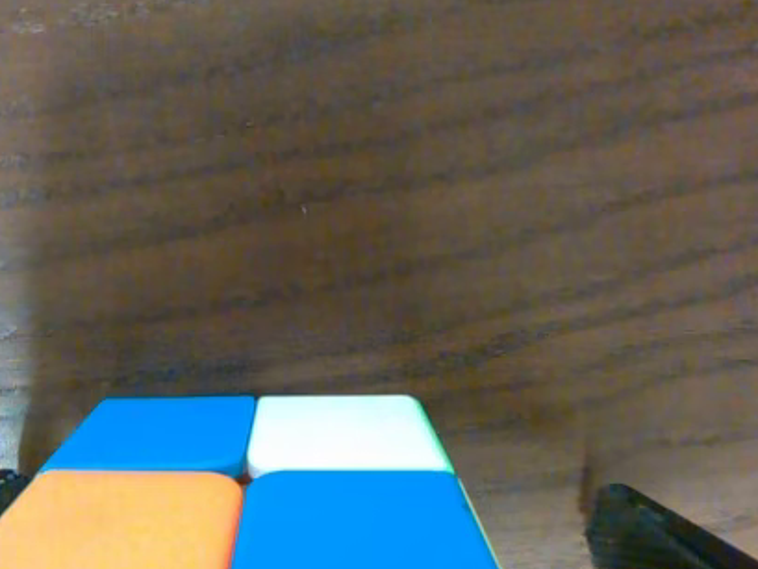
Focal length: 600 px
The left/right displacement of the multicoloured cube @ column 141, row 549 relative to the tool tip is 16 mm left.
